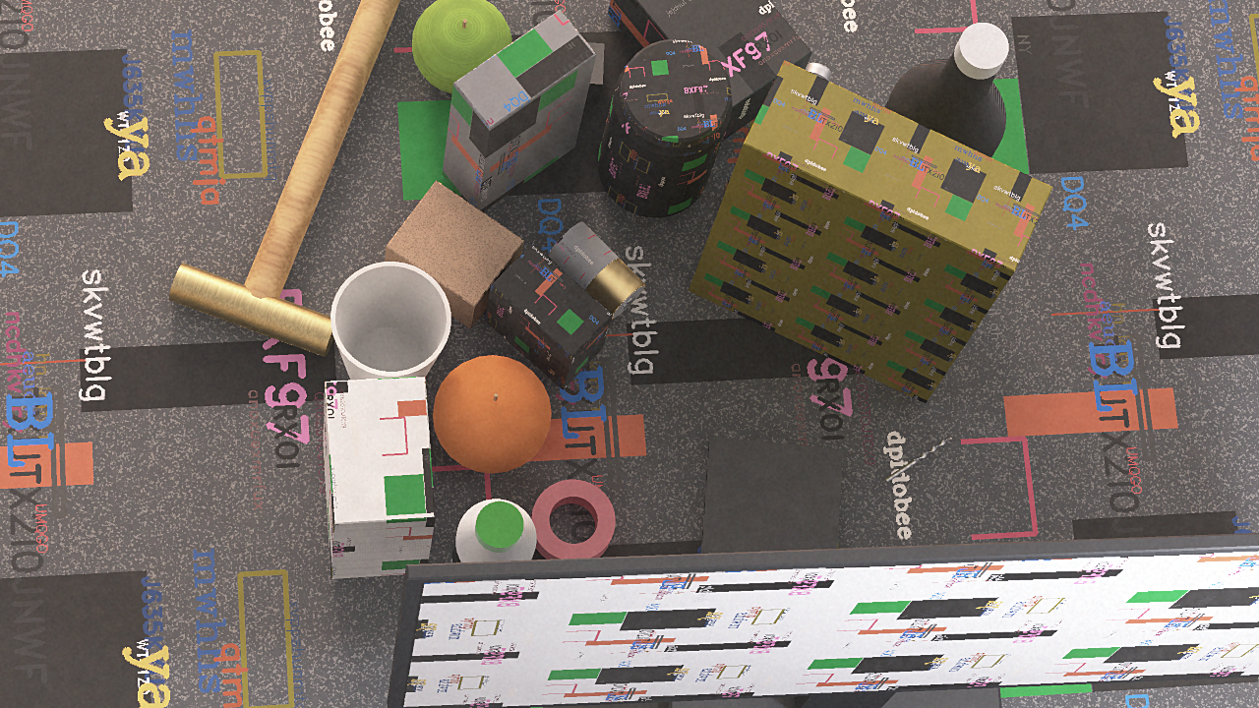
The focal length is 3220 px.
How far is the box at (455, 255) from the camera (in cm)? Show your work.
Physical size ≈ 7.1 cm
Edge pixels: (405, 221), (493, 281)
Apparent size = √((493 − 405)² + (281 − 221)²) = 107 px
Distance = focal length × physical size ÷ apparent size = 3220 × 7.1 ÷ 107 = 213.7 cm
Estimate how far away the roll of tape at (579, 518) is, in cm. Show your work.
Physical size ≈ 5.4 cm
Edge pixels: (532, 520), (615, 517)
Apparent size = √((615 − 532)² + (520 − 517)²) = 83 px
Distance = focal length × physical size ÷ apparent size = 3220 × 5.4 ÷ 83 = 209.5 cm
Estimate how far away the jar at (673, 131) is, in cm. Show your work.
Physical size ≈ 7.5 cm
Edge pixels: (609, 110), (719, 146)
Apparent size = √((719 − 609)² + (146 − 110)²) = 116 px
Distance = focal length × physical size ÷ apparent size = 3220 × 7.5 ÷ 116 = 208.2 cm
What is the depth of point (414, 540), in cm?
202.1
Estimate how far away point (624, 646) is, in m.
1.80
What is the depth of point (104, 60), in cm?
219.5
